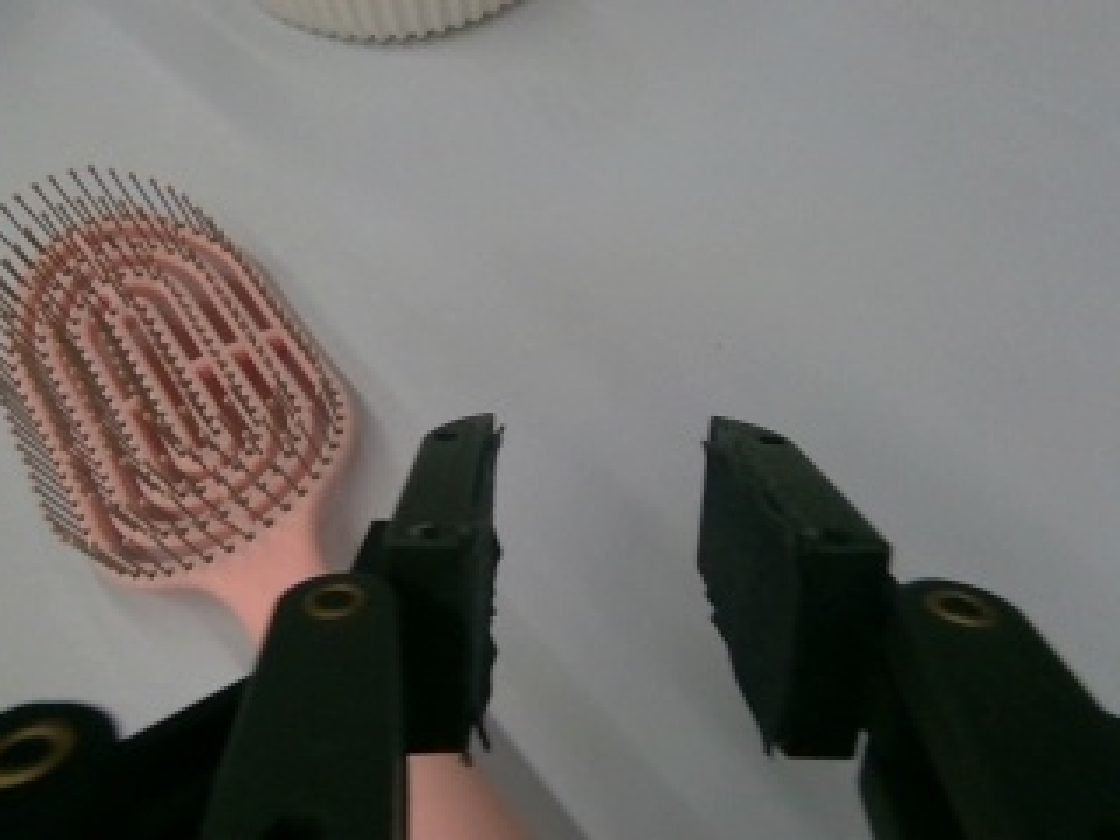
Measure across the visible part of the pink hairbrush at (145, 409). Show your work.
Physical size: about 7.9 cm
Opposite edges: (38, 492), (283, 305)
Size in the image = sqrt((283 - 38)^2 + (492 - 305)^2) = 308 px
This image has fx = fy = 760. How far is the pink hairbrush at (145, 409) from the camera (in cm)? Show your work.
Depth = focal length * physical size / size in the image = 760 * 7.9 / 308 = 19.5 cm
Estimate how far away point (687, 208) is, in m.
0.225
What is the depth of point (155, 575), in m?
0.166
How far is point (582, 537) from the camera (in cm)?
17.8
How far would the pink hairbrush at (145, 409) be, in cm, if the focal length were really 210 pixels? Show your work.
Depth = focal length * physical size / size in the image = 210 * 7.9 / 308 = 5.4 cm
